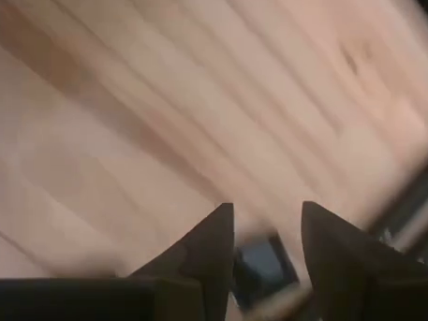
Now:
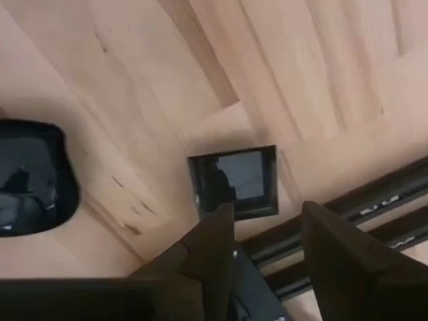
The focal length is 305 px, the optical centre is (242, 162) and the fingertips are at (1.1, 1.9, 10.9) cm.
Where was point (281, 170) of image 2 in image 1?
[289, 248]
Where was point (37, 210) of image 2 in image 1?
out of view
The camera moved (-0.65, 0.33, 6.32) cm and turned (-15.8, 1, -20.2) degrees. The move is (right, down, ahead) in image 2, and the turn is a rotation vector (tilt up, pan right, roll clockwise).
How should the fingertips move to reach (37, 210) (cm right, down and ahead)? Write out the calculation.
In image 1: out of view, so can't triangulate
Depth ≈ 19.6 cm
Right of the camera = (x − centre x) × depth ÷ focal length = (37 − 242) × 19.6 ÷ 305 = -13.2 cm
Down from the camera = (y − centre y) × depth ÷ focal length = (210 − 162) × 19.6 ÷ 305 = 3.1 cm
Offset = (right, down, depth) − fingertips = (-13.2, 3.1, 19.6) − (1.1, 1.9, 10.9) = (-14.3, 1.2, 8.7) cm
Between the fingers? no
